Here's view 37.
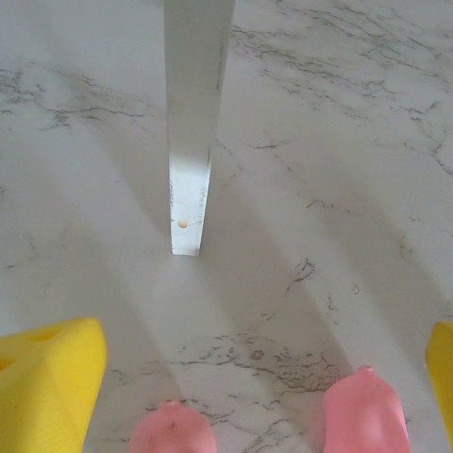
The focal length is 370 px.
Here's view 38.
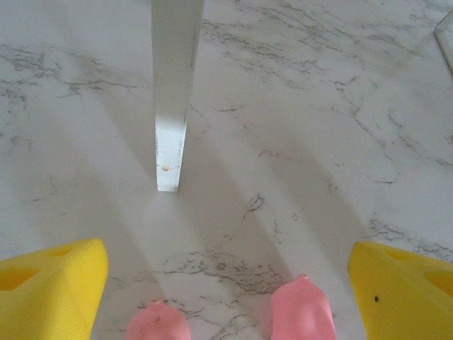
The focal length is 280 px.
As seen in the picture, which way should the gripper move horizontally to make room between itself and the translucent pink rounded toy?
left
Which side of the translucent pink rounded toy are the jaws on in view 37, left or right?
left
